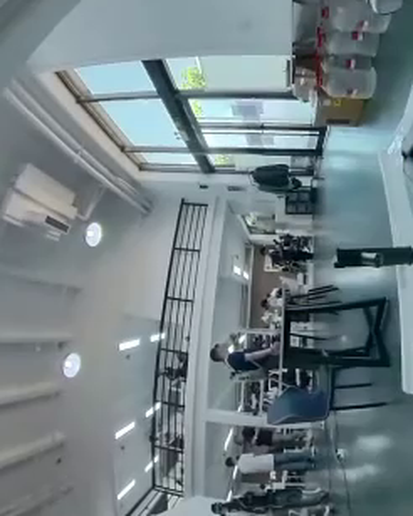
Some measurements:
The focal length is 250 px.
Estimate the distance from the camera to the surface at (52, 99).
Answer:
roughly 3.50 meters
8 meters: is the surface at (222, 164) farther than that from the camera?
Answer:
no
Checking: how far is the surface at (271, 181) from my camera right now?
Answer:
roughly 4.68 meters
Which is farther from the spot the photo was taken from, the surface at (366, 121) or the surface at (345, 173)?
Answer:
the surface at (345, 173)
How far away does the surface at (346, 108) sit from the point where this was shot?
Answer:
roughly 1.80 meters
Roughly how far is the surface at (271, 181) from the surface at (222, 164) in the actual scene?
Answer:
roughly 1.27 meters
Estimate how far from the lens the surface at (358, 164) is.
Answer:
roughly 2.12 meters
